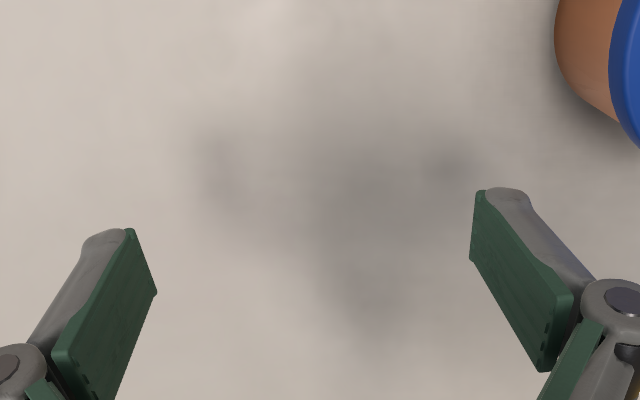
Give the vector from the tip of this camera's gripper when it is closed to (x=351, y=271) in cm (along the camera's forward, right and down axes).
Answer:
(11.3, 2.0, 2.7)

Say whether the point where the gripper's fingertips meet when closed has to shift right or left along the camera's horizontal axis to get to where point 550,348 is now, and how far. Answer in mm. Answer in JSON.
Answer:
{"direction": "right", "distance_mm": 54}

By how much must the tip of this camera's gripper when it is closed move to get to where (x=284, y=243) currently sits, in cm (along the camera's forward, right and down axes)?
(10.5, -1.6, 1.1)

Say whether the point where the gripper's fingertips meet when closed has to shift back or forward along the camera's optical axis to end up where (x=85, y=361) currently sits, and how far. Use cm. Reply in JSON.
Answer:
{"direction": "back", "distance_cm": 3.8}

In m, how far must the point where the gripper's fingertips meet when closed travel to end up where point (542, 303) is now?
0.064

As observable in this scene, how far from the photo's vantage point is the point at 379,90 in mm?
206

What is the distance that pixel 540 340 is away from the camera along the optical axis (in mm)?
100

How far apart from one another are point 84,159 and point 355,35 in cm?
14.0

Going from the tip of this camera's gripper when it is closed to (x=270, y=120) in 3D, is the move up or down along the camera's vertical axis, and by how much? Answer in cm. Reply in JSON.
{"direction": "up", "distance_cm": 4.9}

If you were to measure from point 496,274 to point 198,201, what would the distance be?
15.5 centimetres

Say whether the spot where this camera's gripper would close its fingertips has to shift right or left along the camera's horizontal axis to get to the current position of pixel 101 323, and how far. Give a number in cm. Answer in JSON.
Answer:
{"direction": "left", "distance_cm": 4.8}

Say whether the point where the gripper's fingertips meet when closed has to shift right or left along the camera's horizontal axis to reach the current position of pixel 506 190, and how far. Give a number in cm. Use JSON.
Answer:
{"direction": "right", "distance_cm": 5.4}

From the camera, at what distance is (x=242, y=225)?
0.774 feet

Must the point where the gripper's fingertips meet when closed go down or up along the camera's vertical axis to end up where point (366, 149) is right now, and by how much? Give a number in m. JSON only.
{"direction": "up", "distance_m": 0.036}

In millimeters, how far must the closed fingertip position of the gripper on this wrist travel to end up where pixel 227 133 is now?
98

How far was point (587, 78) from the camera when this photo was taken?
17.4cm

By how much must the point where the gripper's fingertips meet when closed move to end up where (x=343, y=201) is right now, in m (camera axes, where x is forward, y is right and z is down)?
(0.094, 0.015, -0.011)

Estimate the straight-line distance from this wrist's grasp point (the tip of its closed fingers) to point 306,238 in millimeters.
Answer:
104

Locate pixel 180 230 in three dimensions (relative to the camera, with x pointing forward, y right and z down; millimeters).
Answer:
(237, -72, 16)

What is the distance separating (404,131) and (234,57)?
8.4 centimetres
